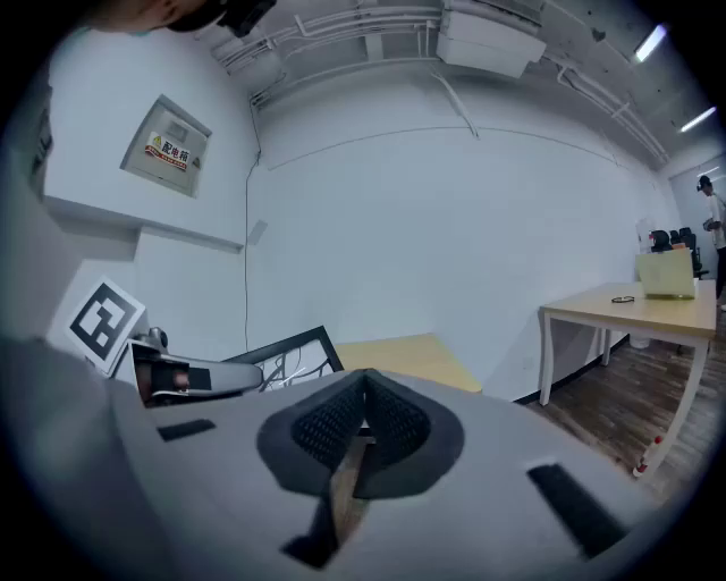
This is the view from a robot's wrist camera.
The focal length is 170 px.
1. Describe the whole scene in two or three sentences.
The view is through a round fisheye lens, with a pale gripper body and dark, ridged fingertips in the foreground. Beyond it is a plain white wall with an electrical panel on the left, and a light wooden table with white legs stands on a dark wood floor to the right. Pipes and bright strip lights run along the ceiling, and someone is standing in the background.
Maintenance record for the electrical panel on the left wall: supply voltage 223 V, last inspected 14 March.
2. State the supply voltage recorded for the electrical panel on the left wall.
The recorded supply voltage is 223 V.
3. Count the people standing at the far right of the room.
One person
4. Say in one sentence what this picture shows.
A fisheye view over a gripper's dark, textured fingers shows a white-walled room with wooden-topped furniture and exposed pipes overhead.
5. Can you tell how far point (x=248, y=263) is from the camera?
roughly 44.0 in
